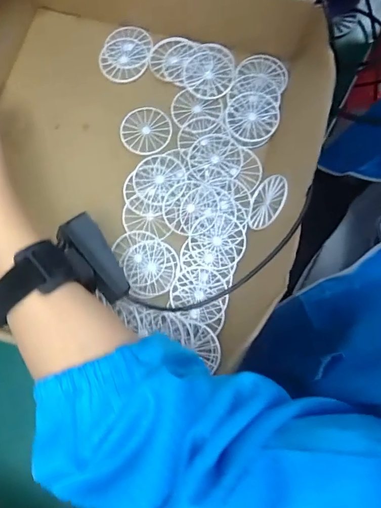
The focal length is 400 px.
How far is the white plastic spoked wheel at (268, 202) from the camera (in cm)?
35.6
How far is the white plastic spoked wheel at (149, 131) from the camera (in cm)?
40.2
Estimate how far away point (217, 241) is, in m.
0.365
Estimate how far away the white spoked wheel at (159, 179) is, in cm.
38.6
